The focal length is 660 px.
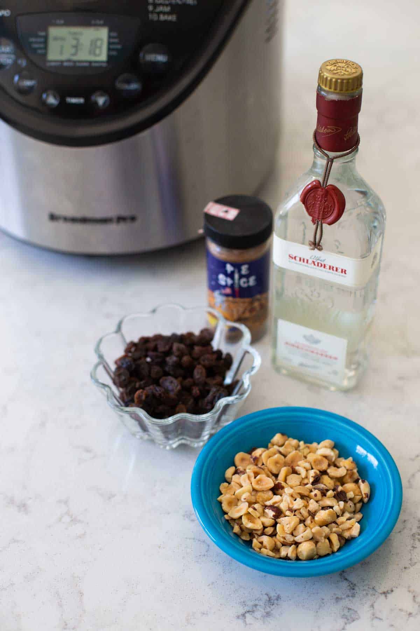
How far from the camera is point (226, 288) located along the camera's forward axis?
797 mm

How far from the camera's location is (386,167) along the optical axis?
1098 mm

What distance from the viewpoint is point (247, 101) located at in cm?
88

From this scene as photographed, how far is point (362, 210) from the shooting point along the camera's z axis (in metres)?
0.65

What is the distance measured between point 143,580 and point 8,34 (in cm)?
65

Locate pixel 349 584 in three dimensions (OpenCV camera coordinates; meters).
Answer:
(0.12, 0.24, 0.58)

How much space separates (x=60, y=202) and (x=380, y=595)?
1.99ft

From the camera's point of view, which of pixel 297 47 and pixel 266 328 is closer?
pixel 266 328

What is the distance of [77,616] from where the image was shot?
569mm

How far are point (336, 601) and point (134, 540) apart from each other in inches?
7.6

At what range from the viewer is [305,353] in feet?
2.48

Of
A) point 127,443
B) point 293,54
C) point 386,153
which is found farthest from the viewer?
point 293,54

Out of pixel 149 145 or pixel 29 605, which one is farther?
pixel 149 145

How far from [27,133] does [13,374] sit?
30 cm

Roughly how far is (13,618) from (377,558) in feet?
1.08

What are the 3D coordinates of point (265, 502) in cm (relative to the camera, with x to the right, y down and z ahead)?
(5, 17, 61)

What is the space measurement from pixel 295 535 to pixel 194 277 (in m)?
0.44

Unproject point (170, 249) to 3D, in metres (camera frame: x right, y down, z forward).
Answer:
(-0.06, -0.10, 0.98)

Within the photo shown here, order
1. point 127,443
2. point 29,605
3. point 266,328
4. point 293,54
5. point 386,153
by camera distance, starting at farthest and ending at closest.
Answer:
point 293,54, point 386,153, point 266,328, point 127,443, point 29,605

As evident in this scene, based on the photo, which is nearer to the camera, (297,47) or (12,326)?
(12,326)

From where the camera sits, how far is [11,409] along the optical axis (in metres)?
0.76

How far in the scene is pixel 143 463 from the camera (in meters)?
0.70

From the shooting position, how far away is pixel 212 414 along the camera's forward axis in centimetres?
67
